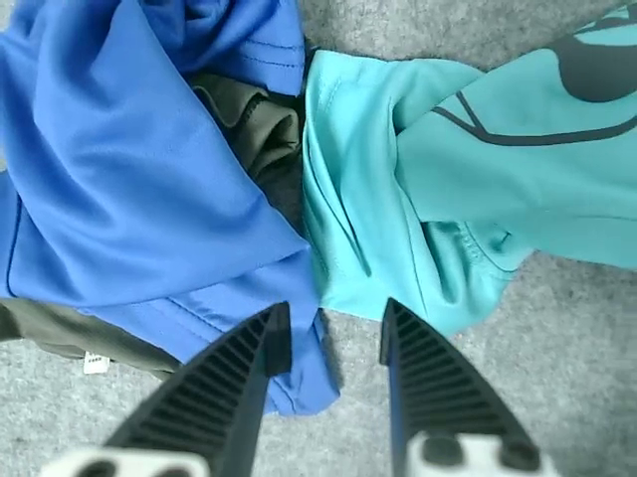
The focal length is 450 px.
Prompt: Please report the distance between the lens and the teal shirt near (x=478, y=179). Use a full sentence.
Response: Seen from the camera, the teal shirt near (x=478, y=179) lies at a depth of 0.181 meters.

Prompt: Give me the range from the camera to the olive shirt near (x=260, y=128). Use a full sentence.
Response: Measured from the camera, the olive shirt near (x=260, y=128) is 0.191 meters away.

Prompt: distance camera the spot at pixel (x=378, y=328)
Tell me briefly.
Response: The depth of the spot at pixel (x=378, y=328) is 0.231 meters.

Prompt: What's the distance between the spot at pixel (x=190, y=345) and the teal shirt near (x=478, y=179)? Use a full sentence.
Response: The distance of the spot at pixel (x=190, y=345) from the teal shirt near (x=478, y=179) is about 0.145 meters.

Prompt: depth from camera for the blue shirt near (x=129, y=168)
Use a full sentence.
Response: In this image, the depth of the blue shirt near (x=129, y=168) is roughly 0.164 meters.

